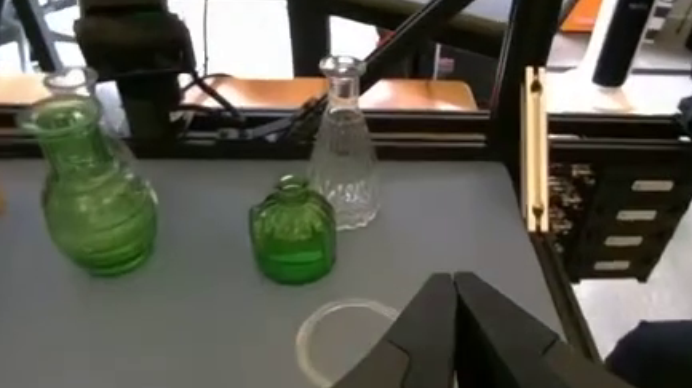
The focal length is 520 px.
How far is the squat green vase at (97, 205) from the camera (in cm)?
37.5
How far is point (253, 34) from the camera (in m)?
2.747
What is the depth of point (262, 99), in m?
0.603
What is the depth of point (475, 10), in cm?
71.0
